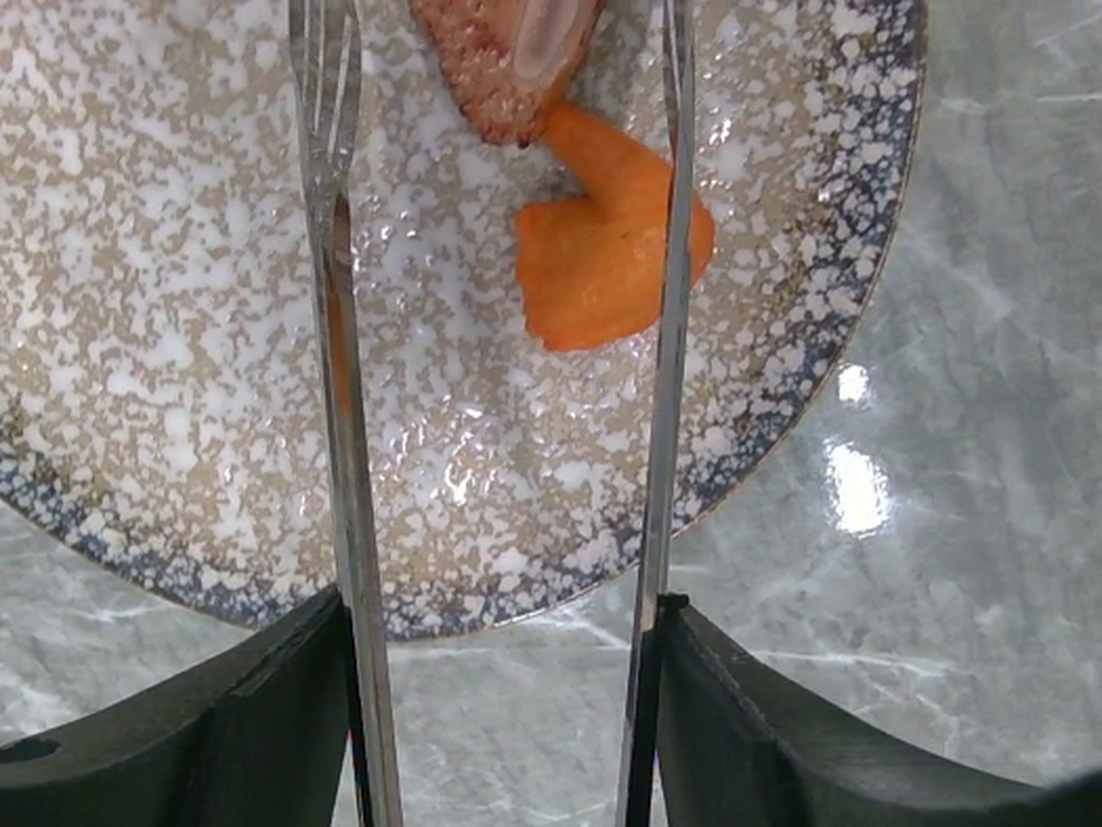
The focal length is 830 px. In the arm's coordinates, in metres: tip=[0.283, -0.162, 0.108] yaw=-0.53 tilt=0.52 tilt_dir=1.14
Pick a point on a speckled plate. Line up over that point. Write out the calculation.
Speckled plate: at (91, 315)
Going straight down, the gripper lands at: (540, 460)
Offset right in the picture: about -0.124 m
Offset up in the picture: about 0.040 m
Picture right, in the arm's axes = (cos(yaw), sin(yaw)) = (cos(-0.53), sin(-0.53)) = (0.863, -0.506)
Picture up, in the arm's axes = (-sin(yaw), cos(yaw)) = (0.506, 0.863)
Move = offset right * picture right + offset up * picture up = -0.124 * (0.863, -0.506) + 0.040 * (0.506, 0.863) = (-0.087, 0.097) m
Goal = tip + move = (0.283, -0.162) + (-0.087, 0.097) = (0.196, -0.065) m
Length of the move = sqrt((-0.087)^2 + 0.097^2) = 0.130 m
Already lined up (within 0.02 m)? 0.130 >= 0.02, so no
